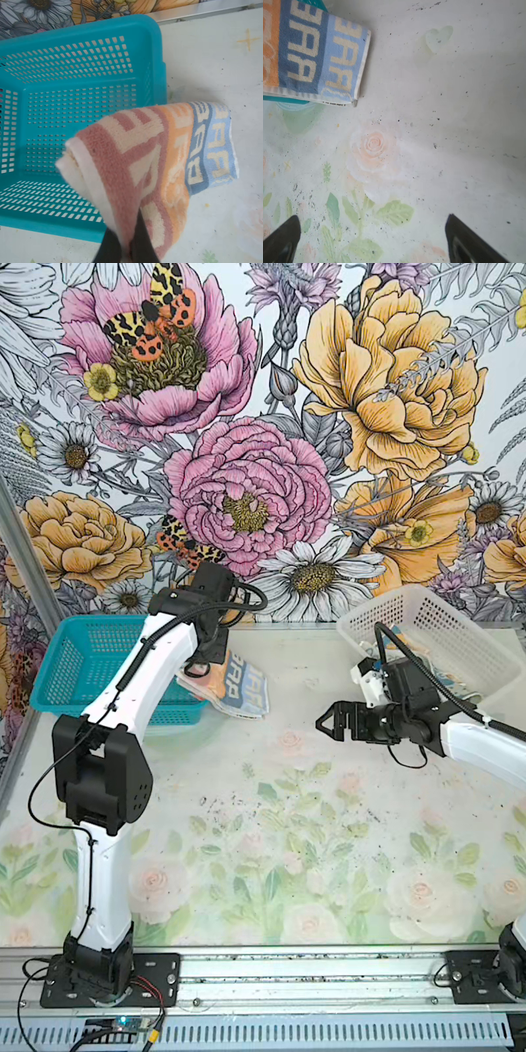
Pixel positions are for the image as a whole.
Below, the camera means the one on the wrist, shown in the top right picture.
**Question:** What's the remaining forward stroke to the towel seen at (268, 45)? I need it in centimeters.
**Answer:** About 17.1 centimeters.

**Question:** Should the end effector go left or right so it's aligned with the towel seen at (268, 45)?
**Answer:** My answer: left.

